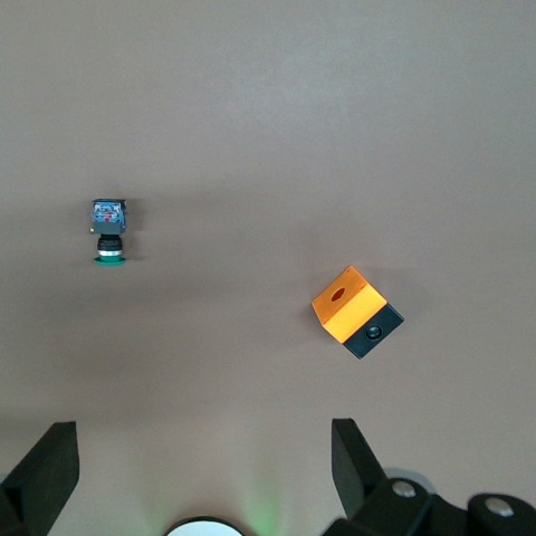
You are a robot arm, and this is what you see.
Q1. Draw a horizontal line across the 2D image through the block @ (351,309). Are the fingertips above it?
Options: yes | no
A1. no

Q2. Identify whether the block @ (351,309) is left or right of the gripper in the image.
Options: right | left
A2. right

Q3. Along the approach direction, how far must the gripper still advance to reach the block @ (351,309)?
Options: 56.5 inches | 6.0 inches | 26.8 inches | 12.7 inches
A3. 12.7 inches

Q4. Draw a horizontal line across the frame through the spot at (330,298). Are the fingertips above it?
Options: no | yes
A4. no

